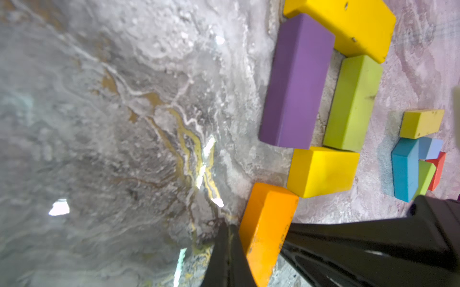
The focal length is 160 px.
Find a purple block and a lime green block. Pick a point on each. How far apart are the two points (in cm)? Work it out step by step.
Purple block: at (296, 82), depth ≈ 8.0 cm
Lime green block: at (353, 104), depth ≈ 11.0 cm
Gap across the image ≈ 5.2 cm
Depth gap = 11.0 − 8.0 = 3.0 cm
Straight-line distance = √(gap across the image² + depth gap²) = √(5.2² + 3.0²) = 6.0 cm
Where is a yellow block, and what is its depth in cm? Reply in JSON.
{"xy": [320, 171], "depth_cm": 10.7}
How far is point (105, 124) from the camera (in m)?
0.060
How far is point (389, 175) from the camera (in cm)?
21.0
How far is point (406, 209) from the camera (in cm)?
28.0
